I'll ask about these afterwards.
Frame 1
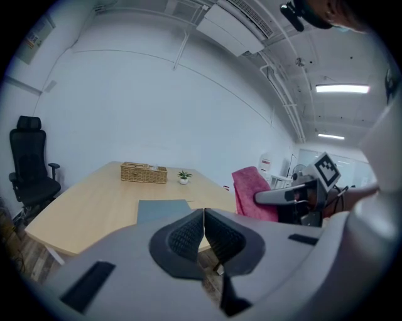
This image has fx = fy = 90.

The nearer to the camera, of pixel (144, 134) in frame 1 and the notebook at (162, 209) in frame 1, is the notebook at (162, 209) in frame 1.
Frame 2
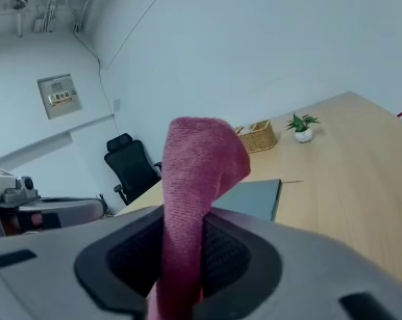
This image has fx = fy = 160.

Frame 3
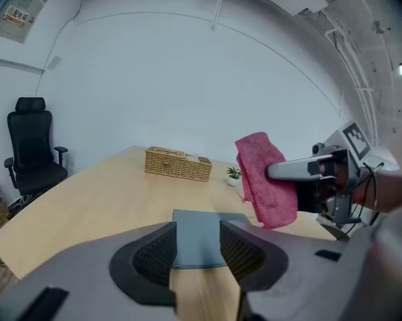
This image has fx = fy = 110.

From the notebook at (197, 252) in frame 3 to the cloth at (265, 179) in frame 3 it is 17.8 centimetres.
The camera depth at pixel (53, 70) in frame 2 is 135.5 centimetres.
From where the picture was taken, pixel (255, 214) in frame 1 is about 15.5 centimetres away.
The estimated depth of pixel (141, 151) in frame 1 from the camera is 100.1 centimetres.
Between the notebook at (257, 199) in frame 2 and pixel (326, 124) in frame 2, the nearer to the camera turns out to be the notebook at (257, 199) in frame 2.
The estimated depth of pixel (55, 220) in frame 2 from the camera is 12.8 centimetres.
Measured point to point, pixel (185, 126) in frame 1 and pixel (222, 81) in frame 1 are 106.5 centimetres apart.
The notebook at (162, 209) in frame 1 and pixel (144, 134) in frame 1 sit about 96.4 centimetres from each other.
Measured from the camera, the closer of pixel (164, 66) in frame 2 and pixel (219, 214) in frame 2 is pixel (219, 214) in frame 2.
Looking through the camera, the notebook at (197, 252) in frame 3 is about 17.8 centimetres away.
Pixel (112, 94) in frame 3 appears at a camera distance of 81.2 centimetres.
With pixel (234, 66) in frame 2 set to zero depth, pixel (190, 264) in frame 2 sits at -93.4 centimetres.
